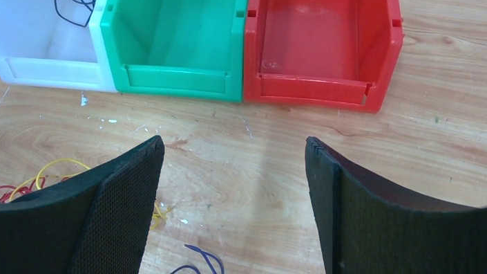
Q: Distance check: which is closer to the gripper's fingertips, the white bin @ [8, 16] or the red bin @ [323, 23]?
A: red bin
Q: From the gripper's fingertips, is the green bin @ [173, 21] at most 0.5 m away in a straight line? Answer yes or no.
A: yes
